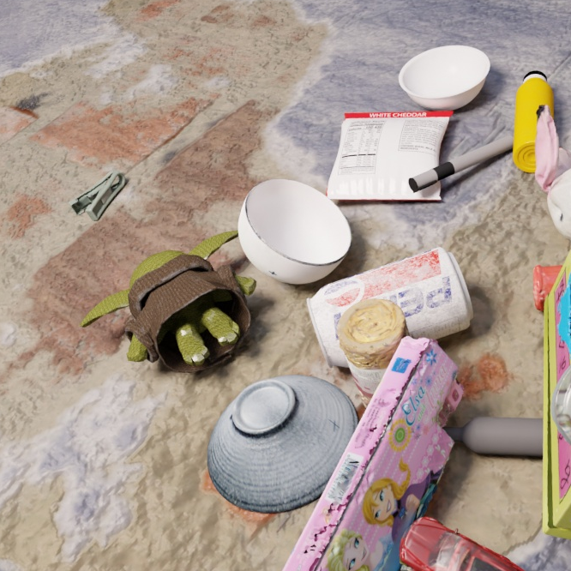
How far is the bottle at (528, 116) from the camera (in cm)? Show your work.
Edge pixels: (536, 70), (530, 173)
Actual span ≈ 11.5 cm
Span in the image = √((536 - 530)² + (173 - 70)²) = 103 px
Focal length ≈ 790 px
Distance from the camera = focal length × actual span / span in the image = 790 × 11.5 / 103 = 88.2 cm
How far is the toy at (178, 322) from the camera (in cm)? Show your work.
Edge pixels: (80, 322), (248, 323)
Actual span ≈ 16.3 cm
Span in the image = √((248 - 80)² + (323 - 322)²) = 168 px
Distance from the camera = focal length × actual span / span in the image = 790 × 16.3 / 168 = 76.6 cm
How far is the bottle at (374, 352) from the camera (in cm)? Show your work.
Edge pixels: (370, 298), (370, 397)
Actual span ≈ 8.2 cm
Span in the image = 397 - 298 = 99 px
Distance from the camera = focal length × actual span / span in the image = 790 × 8.2 / 99 = 65.4 cm
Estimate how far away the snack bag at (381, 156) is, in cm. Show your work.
Edge pixels: (327, 196), (452, 112)
Actual span ≈ 17.0 cm
Span in the image = √((452 - 327)² + (196 - 112)²) = 151 px
Distance from the camera = focal length × actual span / span in the image = 790 × 17.0 / 151 = 88.9 cm
